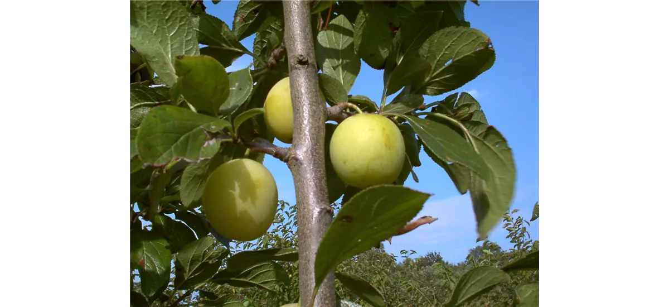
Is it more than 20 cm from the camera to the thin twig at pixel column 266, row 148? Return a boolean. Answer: true
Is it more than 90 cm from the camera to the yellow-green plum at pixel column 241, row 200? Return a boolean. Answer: false
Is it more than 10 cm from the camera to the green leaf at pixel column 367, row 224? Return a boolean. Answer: true
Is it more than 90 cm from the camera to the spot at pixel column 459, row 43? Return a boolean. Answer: false
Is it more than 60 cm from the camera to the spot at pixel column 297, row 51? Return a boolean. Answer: false
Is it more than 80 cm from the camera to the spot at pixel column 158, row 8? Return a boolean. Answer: false
